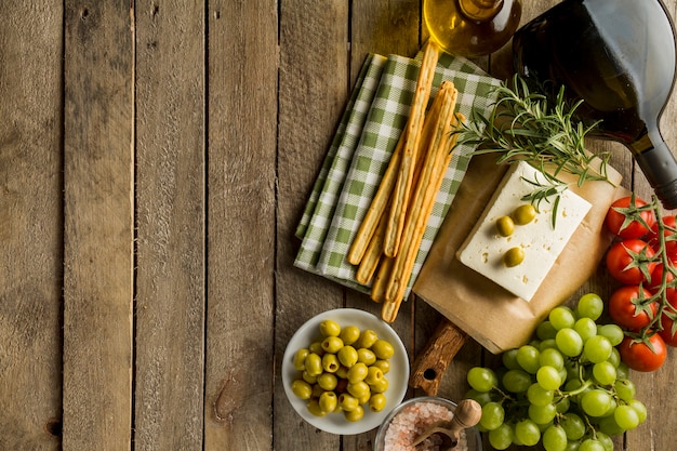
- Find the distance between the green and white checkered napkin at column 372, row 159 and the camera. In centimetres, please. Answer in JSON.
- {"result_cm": 82}
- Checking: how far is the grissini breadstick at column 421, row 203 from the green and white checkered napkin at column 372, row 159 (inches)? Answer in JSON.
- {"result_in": 2}
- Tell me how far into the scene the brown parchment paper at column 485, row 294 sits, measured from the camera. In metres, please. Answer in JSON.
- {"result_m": 0.82}
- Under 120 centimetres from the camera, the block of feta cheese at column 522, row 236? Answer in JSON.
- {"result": true}
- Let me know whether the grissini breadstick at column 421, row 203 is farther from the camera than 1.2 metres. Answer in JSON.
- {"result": false}
